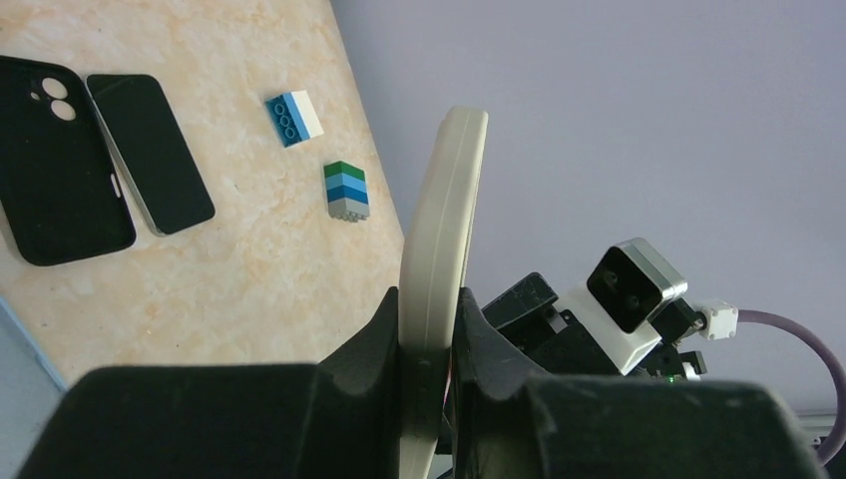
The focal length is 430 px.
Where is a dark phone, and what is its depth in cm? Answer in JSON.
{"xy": [151, 150], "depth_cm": 39.1}
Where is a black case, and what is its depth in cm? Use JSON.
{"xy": [54, 170], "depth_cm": 31.9}
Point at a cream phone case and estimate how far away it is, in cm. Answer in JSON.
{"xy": [444, 200], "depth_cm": 9.6}
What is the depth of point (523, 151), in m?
0.796
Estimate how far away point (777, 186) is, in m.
0.678
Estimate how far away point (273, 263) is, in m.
0.512
